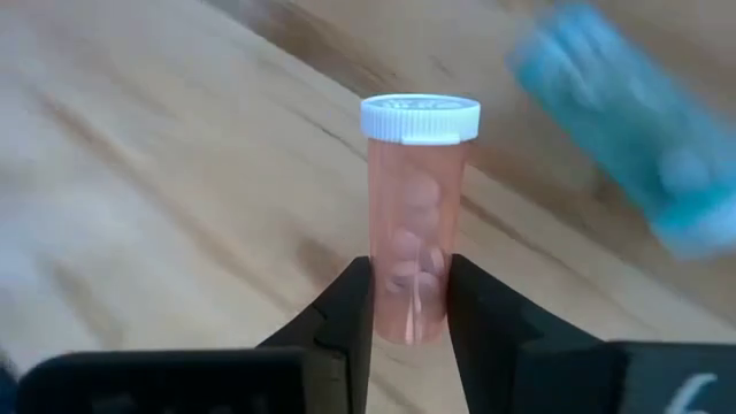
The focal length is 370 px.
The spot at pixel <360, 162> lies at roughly five inches from the camera.
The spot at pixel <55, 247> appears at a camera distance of nine inches.
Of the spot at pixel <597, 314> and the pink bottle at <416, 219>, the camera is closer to the pink bottle at <416, 219>.
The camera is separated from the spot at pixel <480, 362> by three inches.
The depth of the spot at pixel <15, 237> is nine inches.
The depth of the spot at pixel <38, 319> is ten inches.
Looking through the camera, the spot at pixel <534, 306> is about three inches away.
